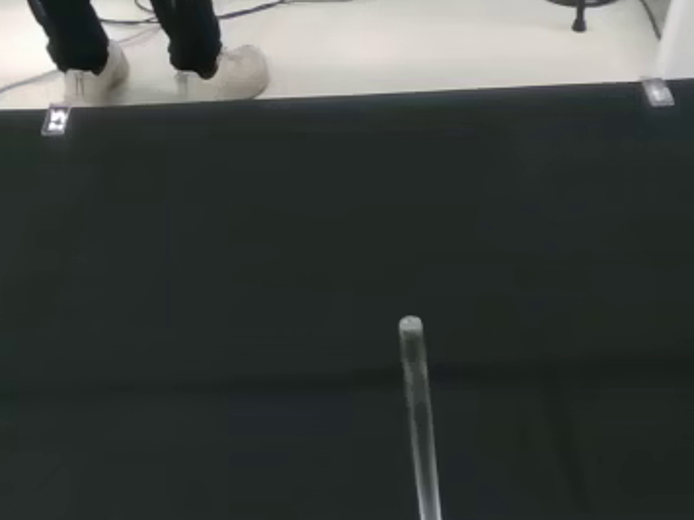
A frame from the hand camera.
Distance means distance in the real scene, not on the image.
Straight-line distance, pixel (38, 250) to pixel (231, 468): 26 cm.
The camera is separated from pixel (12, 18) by 272 cm.
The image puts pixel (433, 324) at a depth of 77 cm.
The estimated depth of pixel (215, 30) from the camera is 233 cm.
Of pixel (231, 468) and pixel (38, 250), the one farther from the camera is pixel (38, 250).
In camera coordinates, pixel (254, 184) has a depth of 91 cm.
